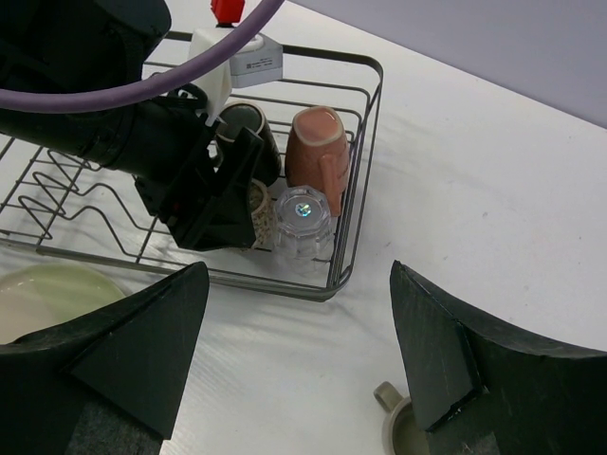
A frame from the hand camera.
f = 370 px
| range to the spot at pixel [346, 226] | 406 millimeters. |
| camera depth of the spot at pixel [275, 317] | 371 millimeters. |
| the spot at pixel [80, 374] depth from viewpoint | 70 millimeters. |
| depth to the spot at pixel [570, 273] | 391 millimeters. |
| est. distance the spot at pixel [80, 374] to the spot at pixel [473, 282] | 382 millimeters. |
| the spot at pixel [473, 282] range from camera | 386 millimeters. |
| the spot at pixel [310, 61] vs the spot at pixel [587, 42] nearer | The spot at pixel [587, 42]. |
